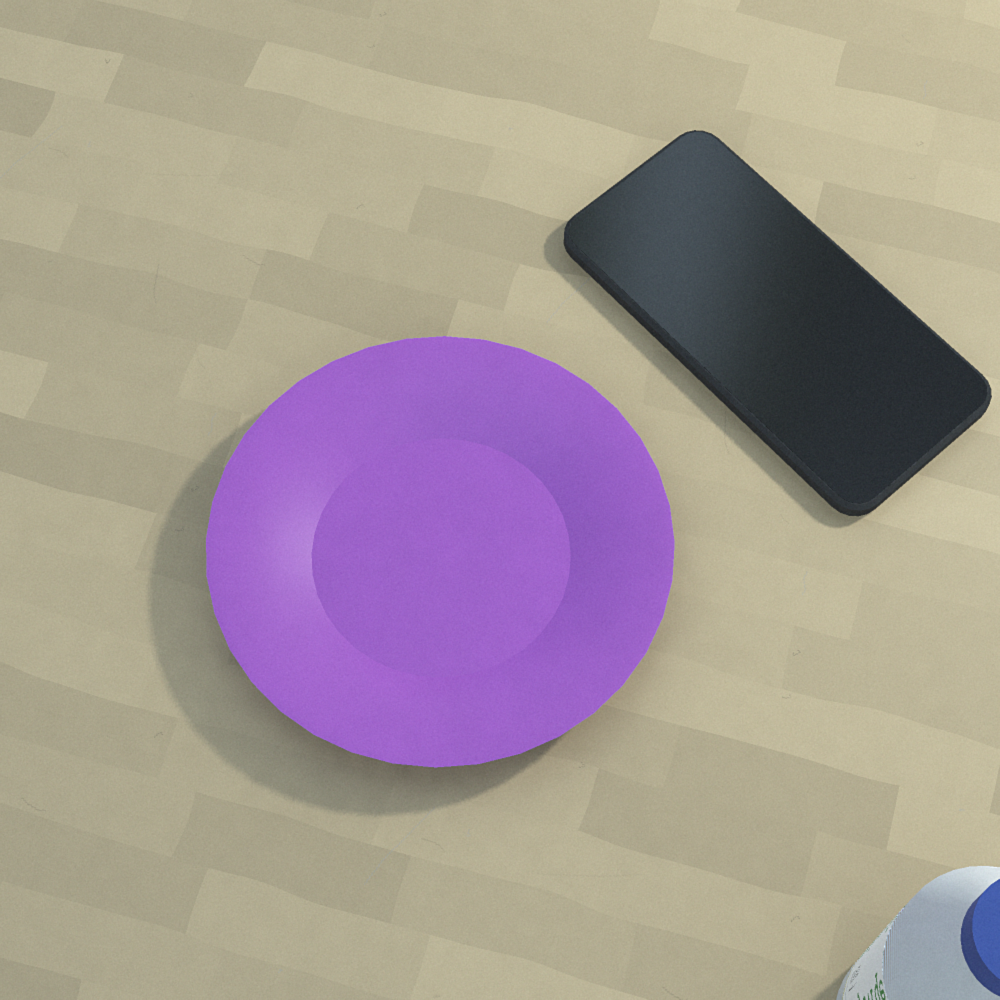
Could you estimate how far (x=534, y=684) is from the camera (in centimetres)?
63.6

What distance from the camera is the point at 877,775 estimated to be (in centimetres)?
63.5

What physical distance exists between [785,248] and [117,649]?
281 millimetres

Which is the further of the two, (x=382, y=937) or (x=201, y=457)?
(x=201, y=457)

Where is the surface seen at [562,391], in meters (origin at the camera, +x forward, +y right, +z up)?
(0.677, 0.022, 0.038)

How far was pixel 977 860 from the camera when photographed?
0.623 meters

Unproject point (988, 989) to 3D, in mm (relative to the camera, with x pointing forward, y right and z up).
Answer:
(484, 123, -123)

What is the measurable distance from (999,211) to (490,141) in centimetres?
19.5

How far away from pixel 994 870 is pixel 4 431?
1.222 feet

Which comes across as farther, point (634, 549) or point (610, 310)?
point (610, 310)

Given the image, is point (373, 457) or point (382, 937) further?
point (373, 457)

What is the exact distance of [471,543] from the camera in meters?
0.664

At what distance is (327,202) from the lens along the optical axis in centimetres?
72.6

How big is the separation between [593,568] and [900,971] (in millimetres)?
192

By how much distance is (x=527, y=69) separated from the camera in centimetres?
75.3

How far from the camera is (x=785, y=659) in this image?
0.651 meters

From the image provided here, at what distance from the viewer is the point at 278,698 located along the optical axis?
62.8cm
